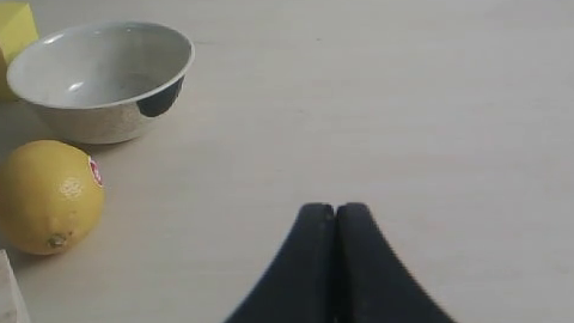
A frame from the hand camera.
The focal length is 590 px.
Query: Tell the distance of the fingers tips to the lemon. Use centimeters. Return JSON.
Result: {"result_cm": 24.9}
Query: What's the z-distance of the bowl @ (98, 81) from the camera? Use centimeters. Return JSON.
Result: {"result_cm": 47.4}
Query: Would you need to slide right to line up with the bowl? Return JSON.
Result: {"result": false}
